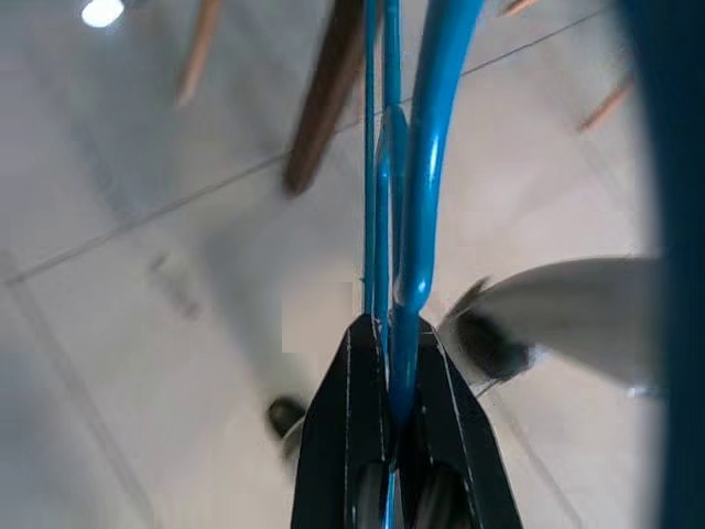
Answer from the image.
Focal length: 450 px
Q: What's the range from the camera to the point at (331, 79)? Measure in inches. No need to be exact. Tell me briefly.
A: The point at (331, 79) lies at roughly 21 in from the camera.
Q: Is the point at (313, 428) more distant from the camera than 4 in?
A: no
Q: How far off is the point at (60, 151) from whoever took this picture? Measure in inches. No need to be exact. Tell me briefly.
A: The distance from the camera to the point at (60, 151) is 30 in.
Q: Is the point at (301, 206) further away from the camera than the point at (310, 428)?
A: yes
